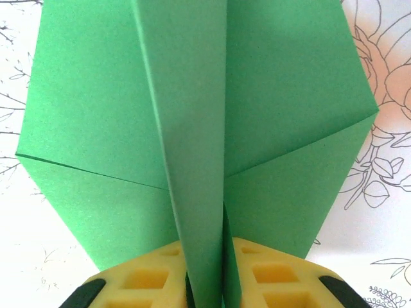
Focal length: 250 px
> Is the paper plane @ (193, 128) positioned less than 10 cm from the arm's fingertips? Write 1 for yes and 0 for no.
1
